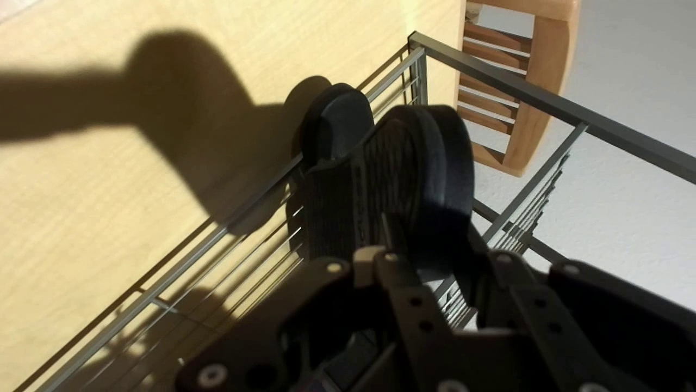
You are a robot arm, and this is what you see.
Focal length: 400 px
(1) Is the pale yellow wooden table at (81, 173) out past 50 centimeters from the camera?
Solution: No
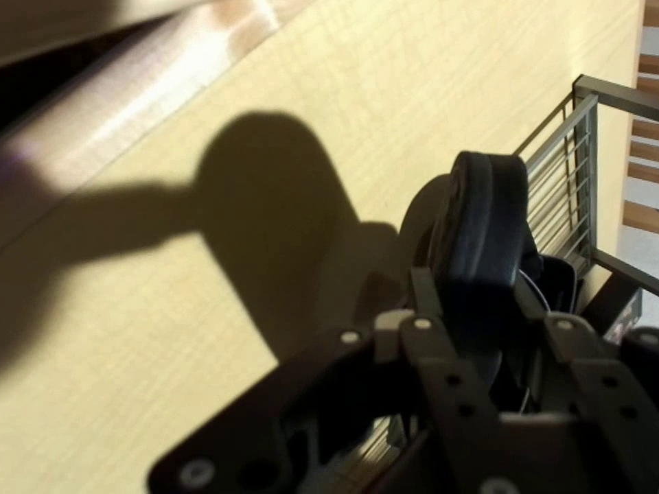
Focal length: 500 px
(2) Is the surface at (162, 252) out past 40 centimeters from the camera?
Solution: No
